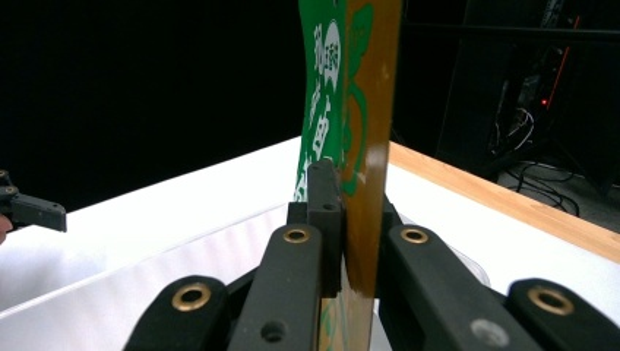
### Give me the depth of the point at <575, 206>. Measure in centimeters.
Approx. 141.4 centimeters

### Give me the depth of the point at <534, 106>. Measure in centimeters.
Approx. 165.1 centimeters

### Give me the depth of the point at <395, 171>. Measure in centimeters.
Approx. 43.9 centimeters

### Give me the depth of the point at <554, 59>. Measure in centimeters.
Approx. 157.0 centimeters

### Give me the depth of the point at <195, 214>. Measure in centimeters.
Approx. 38.3 centimeters

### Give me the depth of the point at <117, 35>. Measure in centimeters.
Approx. 92.8 centimeters

